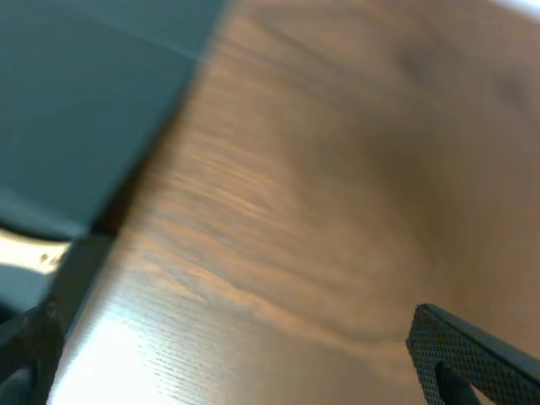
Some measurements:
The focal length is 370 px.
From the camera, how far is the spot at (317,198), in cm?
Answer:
31.3
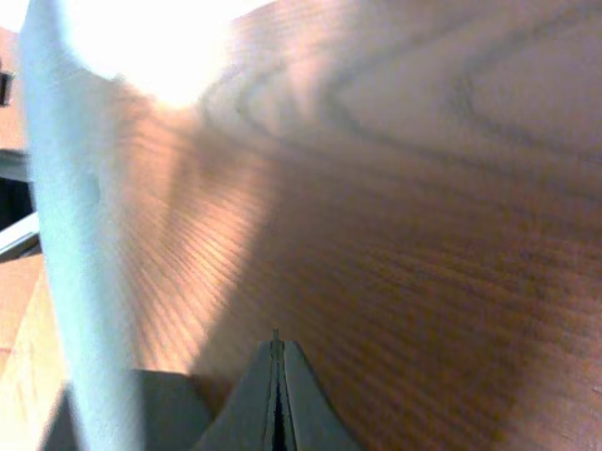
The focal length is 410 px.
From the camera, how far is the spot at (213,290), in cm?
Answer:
29.0
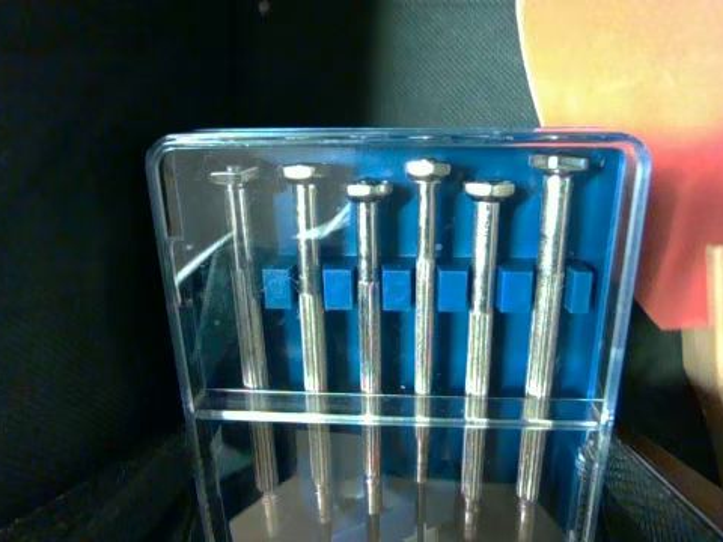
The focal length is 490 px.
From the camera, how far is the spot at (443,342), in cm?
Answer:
8.2
